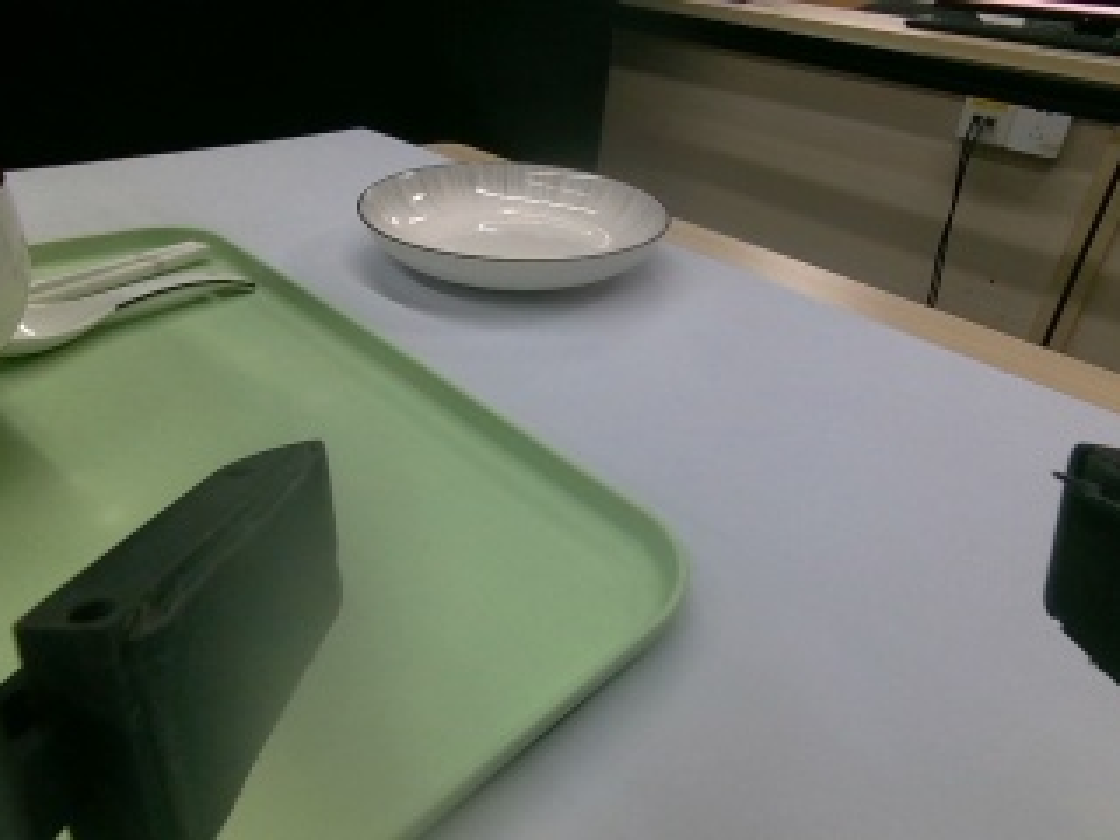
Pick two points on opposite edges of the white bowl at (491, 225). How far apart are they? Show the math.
True size ≈ 17.1 cm
Opposite edges: (369, 225), (666, 225)
Apparent size = 666 - 369 = 297 px
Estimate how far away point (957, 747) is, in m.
0.201
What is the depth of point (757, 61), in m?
1.597
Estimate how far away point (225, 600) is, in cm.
6.6
